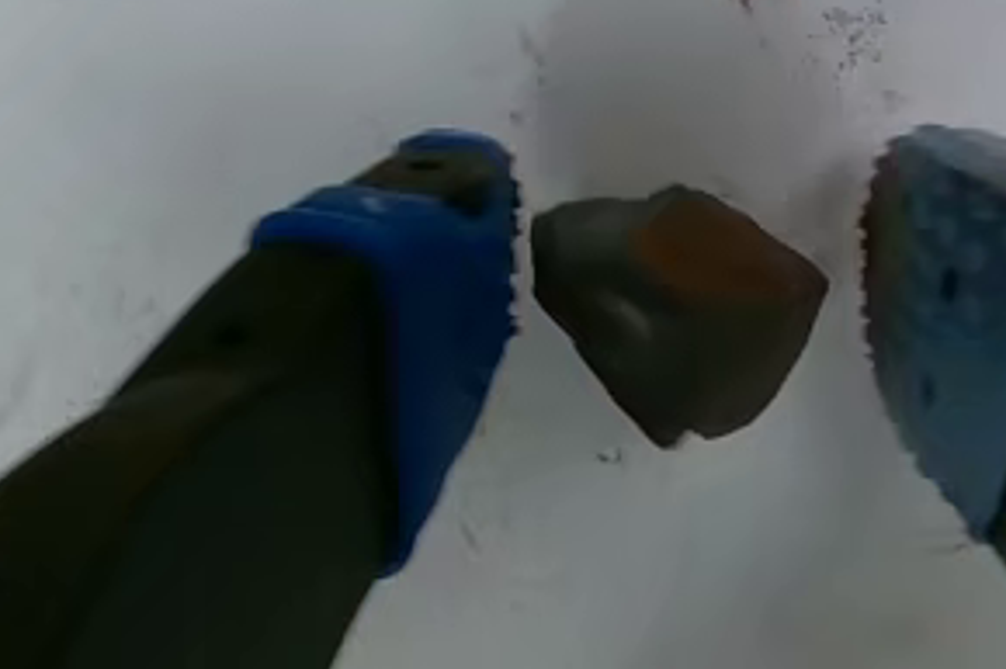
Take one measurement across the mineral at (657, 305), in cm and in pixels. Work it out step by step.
True size ≈ 2.0 cm
Opposite edges: (595, 368), (747, 216)
Apparent size = √((747 − 595)² + (368 − 216)²) = 215 px
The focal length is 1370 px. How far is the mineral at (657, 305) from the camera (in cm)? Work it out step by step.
Distance = focal length × true size ÷ apparent size = 1370 × 2.0 ÷ 215 = 12.7 cm
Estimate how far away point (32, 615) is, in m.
0.074
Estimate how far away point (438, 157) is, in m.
0.125
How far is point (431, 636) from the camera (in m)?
0.147
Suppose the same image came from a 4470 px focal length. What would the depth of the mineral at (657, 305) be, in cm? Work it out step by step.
Distance = focal length × true size ÷ apparent size = 4470 × 2.0 ÷ 215 = 41.6 cm
